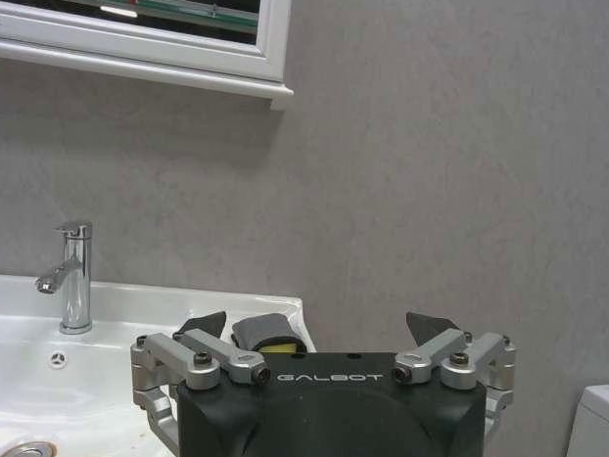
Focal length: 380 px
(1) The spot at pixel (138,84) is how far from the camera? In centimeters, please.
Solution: I'd say 69.2 centimeters.
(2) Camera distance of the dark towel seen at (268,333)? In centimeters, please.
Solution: 60.4 centimeters from the camera.
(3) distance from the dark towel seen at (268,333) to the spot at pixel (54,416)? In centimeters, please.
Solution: I'd say 35.9 centimeters.
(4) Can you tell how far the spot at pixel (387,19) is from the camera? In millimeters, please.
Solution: Depth: 748 millimeters.
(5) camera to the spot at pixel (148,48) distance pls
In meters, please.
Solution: Estimated at 0.584 meters.
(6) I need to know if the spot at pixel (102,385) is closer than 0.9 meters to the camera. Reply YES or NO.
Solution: YES
